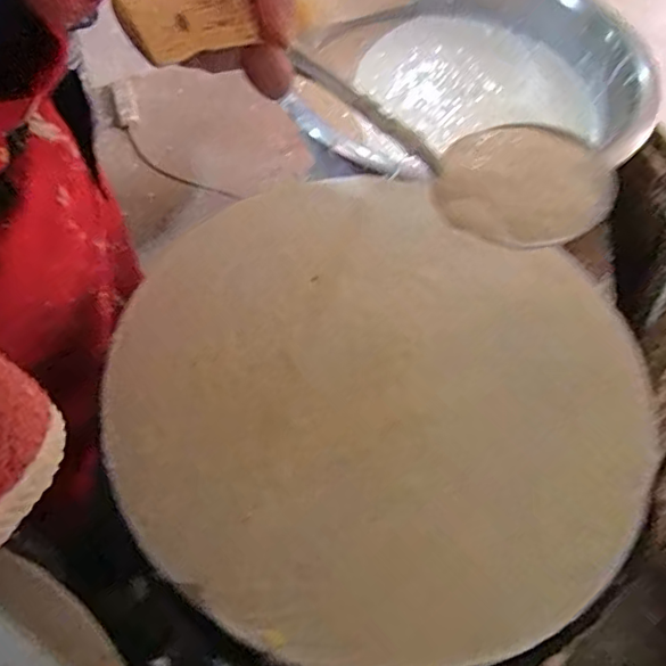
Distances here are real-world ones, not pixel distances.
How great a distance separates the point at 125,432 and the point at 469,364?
247mm

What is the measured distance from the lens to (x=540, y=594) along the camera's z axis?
41.0 centimetres

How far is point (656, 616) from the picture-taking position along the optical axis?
122.0 cm

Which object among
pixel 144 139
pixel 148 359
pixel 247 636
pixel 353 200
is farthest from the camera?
pixel 144 139

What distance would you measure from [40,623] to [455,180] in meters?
0.354

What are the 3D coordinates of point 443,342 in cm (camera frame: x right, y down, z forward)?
(8.0, 0.6, 48.4)

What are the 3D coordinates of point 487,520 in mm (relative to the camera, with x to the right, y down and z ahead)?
(97, 118, 431)

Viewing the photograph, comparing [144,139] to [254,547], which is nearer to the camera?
[254,547]

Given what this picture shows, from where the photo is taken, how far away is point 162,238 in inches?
64.87

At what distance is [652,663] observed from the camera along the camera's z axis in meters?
1.224

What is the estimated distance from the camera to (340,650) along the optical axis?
0.385 m

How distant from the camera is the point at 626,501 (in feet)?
1.446

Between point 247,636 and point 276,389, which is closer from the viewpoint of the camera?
point 247,636

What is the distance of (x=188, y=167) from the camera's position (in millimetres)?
1735

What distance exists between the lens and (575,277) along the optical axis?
52.8cm

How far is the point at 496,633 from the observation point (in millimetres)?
397

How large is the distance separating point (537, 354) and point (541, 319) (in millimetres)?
30

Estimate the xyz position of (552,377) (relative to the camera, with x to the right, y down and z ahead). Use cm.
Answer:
(15.6, 3.0, 48.0)

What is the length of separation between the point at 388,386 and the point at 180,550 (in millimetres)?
174

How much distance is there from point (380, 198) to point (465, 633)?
0.350 metres

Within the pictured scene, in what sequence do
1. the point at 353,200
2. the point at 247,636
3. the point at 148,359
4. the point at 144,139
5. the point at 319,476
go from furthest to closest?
the point at 144,139
the point at 353,200
the point at 148,359
the point at 319,476
the point at 247,636

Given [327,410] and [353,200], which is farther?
[353,200]

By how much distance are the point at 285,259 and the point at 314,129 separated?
29.2 cm
